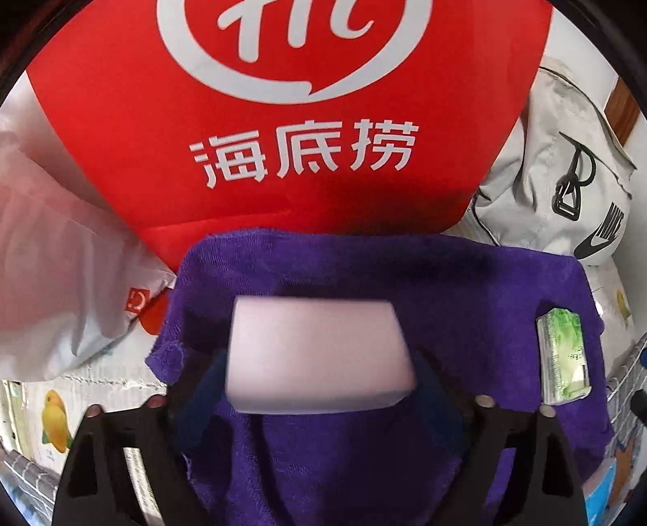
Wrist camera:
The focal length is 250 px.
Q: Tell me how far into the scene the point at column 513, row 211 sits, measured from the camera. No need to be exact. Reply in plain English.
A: That's 0.16 meters.
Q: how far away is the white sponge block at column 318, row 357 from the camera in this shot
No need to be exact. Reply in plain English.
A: The depth is 0.09 meters.
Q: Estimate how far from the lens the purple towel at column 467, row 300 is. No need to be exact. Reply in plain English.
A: That's 0.15 meters.
